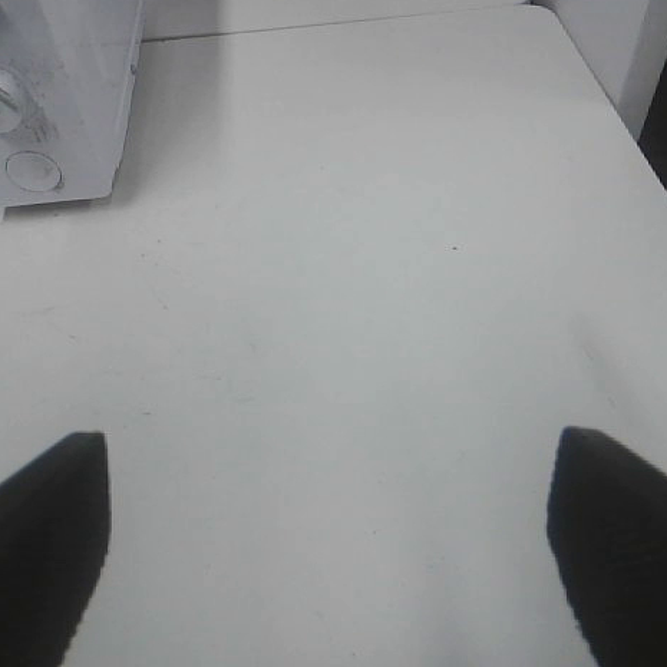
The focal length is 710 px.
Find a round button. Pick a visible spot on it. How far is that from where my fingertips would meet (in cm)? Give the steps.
Where the fingertips would meet: at (330, 480), depth ≈ 12.0 cm
Round button: at (32, 171), depth ≈ 49.6 cm
Forward = object depth - fingertip depth = 49.6 - 12.0 = 37.6 cm
Right of the fingertips ≈ -20.5 cm
Down from the fingertips ≈ -11.6 cm
Straight-line distance = √(forward² + right² + down²) = √(37.6² + (-20.5)² + (-11.6)²) = 44.4 cm
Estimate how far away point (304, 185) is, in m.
0.538
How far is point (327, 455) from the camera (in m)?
0.386
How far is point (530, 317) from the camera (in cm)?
44.1
